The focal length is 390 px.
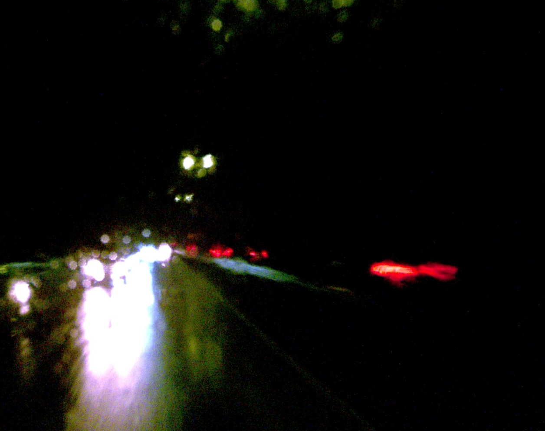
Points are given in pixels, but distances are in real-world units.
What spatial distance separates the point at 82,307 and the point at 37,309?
1.25m

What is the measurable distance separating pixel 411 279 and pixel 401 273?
1.42 ft

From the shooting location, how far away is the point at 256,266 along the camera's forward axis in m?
15.0

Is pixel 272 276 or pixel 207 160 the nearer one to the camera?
pixel 272 276

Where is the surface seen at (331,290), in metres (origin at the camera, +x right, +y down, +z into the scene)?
(1.12, 1.47, 8.24)

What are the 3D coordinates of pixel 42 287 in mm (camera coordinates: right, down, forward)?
(-10145, 3148, 15760)

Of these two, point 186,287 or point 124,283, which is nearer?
point 186,287

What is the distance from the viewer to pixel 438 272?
10.3m

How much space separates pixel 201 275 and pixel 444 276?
508 inches

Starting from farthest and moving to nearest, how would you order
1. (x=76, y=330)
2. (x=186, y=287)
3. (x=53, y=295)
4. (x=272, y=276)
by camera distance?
(x=186, y=287) > (x=53, y=295) > (x=272, y=276) > (x=76, y=330)

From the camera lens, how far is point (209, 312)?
965 centimetres

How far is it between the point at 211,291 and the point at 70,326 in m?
6.59

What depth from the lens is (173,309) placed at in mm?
10005

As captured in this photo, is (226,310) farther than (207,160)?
No

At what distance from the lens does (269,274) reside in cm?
1210

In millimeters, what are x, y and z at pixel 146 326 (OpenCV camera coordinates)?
(-2551, 2299, 7738)

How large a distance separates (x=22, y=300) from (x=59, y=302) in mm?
5469

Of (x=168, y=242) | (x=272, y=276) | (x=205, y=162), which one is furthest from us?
(x=168, y=242)

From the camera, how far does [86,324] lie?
790 centimetres

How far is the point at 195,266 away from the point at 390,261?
18.6 meters

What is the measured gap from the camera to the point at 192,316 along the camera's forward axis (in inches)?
353

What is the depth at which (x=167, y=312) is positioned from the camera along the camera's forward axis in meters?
9.59

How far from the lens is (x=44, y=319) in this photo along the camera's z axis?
840cm
